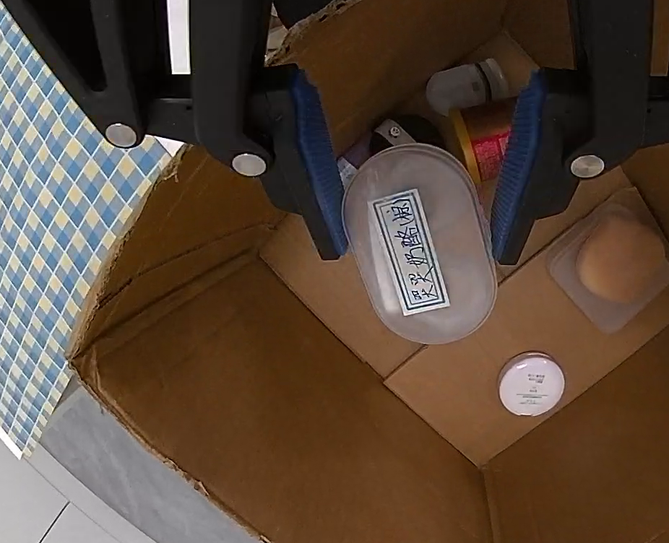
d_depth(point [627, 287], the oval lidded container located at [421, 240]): 15.5 cm.
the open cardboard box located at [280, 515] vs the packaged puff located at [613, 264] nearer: The open cardboard box.
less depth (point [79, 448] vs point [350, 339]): Point [350, 339].
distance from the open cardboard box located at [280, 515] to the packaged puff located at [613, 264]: 26.1 cm.
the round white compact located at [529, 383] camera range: 32.7 cm.
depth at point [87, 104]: 7.0 cm.
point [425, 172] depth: 10.5 cm.
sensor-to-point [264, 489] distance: 18.9 cm.
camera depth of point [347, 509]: 21.5 cm.
